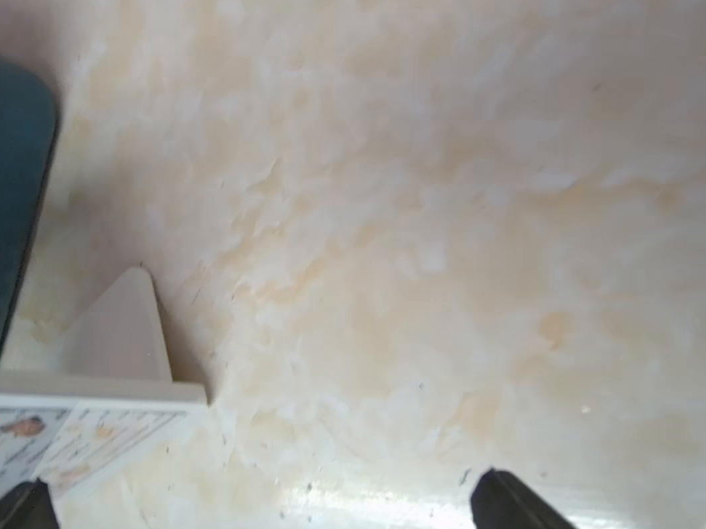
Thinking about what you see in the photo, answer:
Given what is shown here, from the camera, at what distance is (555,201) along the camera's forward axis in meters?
0.207

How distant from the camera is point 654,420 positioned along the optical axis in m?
0.196

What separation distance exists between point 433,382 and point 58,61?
0.375 meters

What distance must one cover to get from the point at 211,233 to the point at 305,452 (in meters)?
0.133

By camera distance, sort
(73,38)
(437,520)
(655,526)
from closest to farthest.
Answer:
(655,526)
(437,520)
(73,38)

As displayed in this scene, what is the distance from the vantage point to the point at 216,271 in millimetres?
272

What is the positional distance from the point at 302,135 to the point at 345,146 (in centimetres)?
2.7

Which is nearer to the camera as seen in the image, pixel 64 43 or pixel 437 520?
pixel 437 520

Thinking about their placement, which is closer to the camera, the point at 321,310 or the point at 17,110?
the point at 321,310

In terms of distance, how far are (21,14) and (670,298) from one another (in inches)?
20.00

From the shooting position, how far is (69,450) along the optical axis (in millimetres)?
225

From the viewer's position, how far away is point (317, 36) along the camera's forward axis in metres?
0.247

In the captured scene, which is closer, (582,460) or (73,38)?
(582,460)

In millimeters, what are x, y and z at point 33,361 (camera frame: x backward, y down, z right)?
(-346, 80, -279)

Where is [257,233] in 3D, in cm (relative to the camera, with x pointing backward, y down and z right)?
(-26.1, -1.8, -5.9)

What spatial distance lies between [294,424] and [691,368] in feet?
0.564

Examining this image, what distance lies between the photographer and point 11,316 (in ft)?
1.171

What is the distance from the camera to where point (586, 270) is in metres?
0.203

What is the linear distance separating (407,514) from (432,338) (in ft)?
0.264

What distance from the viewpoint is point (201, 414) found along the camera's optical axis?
0.896 ft

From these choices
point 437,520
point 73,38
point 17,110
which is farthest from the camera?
point 73,38

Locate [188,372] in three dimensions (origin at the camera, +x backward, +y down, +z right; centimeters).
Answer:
(-27.9, 6.6, -10.9)

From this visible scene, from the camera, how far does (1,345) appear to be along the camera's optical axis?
1.194 ft
